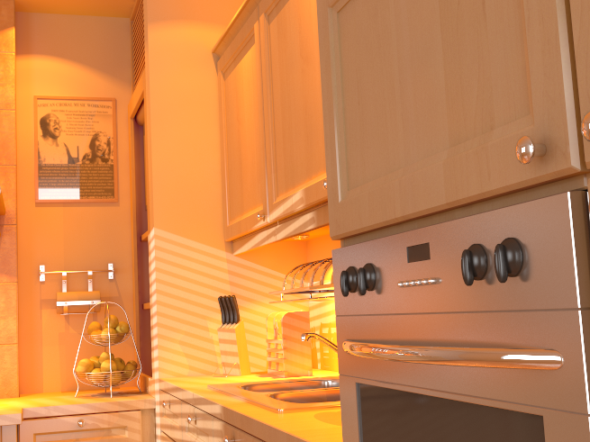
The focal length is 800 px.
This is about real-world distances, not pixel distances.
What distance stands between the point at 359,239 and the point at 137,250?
99.3 inches

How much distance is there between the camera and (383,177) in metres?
1.08

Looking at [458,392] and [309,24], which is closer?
[458,392]

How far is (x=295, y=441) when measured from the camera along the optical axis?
4.66 ft

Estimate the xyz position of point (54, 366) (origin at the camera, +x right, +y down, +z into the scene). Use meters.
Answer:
(-1.05, 0.64, 3.46)

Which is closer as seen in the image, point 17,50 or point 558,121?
point 558,121

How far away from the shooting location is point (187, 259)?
3000 mm

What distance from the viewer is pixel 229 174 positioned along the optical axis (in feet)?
9.86

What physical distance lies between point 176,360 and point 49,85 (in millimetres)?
1481

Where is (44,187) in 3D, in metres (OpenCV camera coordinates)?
(-1.12, -0.15, 3.54)

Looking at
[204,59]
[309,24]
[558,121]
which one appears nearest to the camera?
[558,121]

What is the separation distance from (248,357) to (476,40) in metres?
2.17

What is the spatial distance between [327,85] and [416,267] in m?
0.39

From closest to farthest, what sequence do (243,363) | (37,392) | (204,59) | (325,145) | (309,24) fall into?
(325,145) < (309,24) < (243,363) < (204,59) < (37,392)

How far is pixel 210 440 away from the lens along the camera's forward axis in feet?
6.85

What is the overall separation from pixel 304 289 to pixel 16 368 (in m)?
1.60

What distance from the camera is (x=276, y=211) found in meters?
2.41

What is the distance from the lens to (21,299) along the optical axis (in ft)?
11.3

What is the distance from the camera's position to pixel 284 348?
271cm

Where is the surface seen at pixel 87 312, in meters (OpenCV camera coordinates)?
(-0.84, 0.37, 3.21)

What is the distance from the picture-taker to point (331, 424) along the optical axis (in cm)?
154

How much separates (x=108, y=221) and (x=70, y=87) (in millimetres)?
641

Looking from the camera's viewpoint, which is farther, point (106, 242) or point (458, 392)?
point (106, 242)
